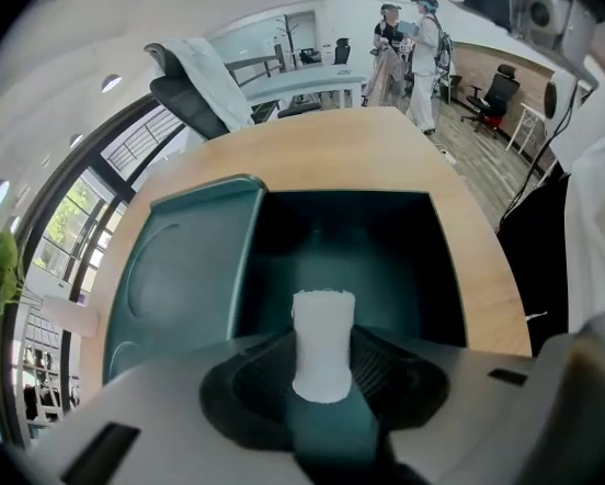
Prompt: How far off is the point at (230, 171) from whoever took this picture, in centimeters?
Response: 29.2cm

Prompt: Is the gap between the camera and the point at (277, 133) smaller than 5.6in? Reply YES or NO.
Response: NO

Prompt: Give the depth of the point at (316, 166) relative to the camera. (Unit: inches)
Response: 9.4in

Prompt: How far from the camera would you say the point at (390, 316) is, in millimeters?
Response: 125mm

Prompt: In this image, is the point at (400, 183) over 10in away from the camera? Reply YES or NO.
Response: NO

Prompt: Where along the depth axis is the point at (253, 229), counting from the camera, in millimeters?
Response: 113mm

